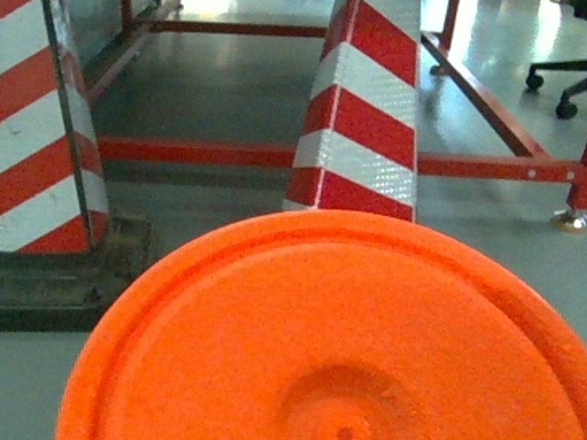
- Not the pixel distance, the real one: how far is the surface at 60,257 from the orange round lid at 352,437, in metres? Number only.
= 1.049
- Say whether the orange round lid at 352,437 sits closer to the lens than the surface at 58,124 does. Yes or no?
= Yes.
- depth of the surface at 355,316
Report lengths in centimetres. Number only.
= 6.4
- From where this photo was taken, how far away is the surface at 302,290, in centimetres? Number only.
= 6.4
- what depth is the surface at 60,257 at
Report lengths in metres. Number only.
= 1.037
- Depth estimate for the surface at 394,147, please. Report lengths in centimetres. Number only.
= 106.3
